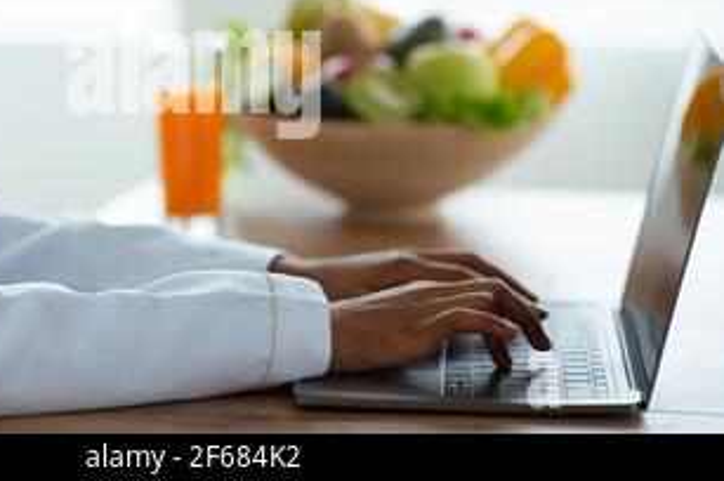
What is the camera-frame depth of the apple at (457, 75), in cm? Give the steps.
Edge pixels: (405, 71), (498, 70)
Actual size across the line of sight ≈ 11.4 cm
Size in the image = sqrt((498 - 405)^2 + (71 - 70)^2) = 93 px
Focal length ≈ 3390 px
Distance from the camera = focal length * actual size / size in the image = 3390 * 11.4 / 93 = 415.5 cm
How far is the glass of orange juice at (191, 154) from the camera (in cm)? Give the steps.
Edge pixels: (190, 88), (197, 216)
Actual size across the line of sight ≈ 16.4 cm
Size in the image = sqrt((197 - 190)^2 + (216 - 88)^2) = 128 px
Distance from the camera = focal length * actual size / size in the image = 3390 * 16.4 / 128 = 434.3 cm
